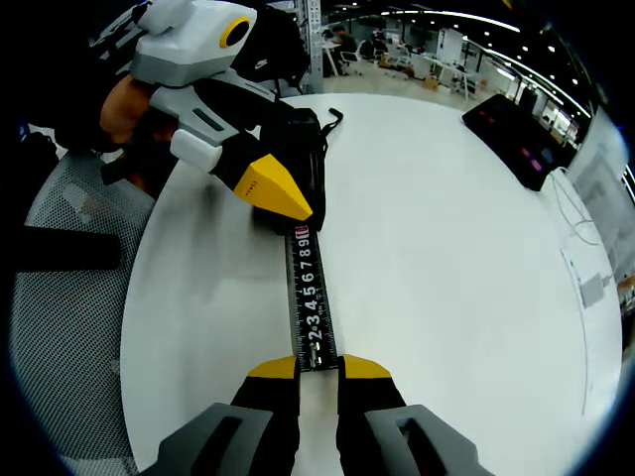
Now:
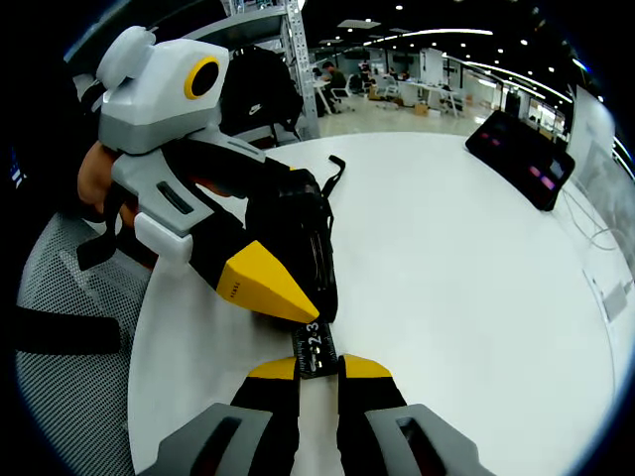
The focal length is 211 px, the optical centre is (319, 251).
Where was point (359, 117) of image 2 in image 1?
[366, 82]
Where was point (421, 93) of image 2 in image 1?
[433, 68]
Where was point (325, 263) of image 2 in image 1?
[319, 175]
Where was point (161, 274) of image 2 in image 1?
[163, 205]
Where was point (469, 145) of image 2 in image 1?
[466, 119]
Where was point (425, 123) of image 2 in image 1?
[432, 97]
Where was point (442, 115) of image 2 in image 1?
[452, 93]
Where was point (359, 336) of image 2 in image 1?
[340, 249]
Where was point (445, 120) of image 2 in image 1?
[455, 98]
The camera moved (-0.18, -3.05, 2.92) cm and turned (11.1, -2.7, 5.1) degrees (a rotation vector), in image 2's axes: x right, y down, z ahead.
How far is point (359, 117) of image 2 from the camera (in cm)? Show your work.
In image 1: (366, 82)
Lens distortion: too large to triangulate
Estimated depth ~ 274.1 cm
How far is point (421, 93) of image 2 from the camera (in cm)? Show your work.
In image 1: (433, 68)
Lens distortion: too large to triangulate
Estimated depth ~ 276.2 cm
